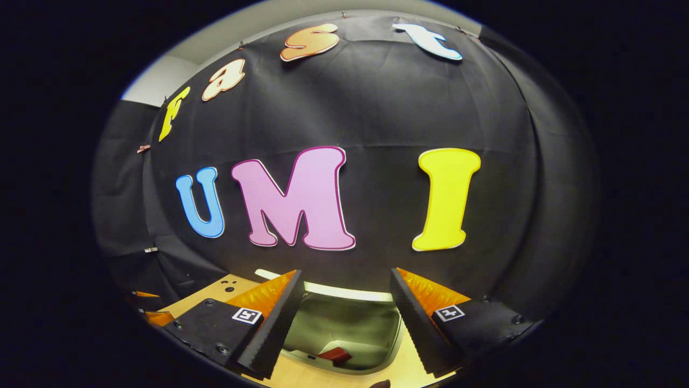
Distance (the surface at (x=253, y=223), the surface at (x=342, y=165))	35 cm.
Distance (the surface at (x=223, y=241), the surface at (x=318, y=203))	47 cm.
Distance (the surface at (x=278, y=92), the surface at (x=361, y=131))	28 cm.
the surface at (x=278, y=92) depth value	37 cm.
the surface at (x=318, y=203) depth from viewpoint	43 cm.
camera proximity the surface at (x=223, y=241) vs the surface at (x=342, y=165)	The surface at (x=342, y=165).
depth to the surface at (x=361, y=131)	36 cm.
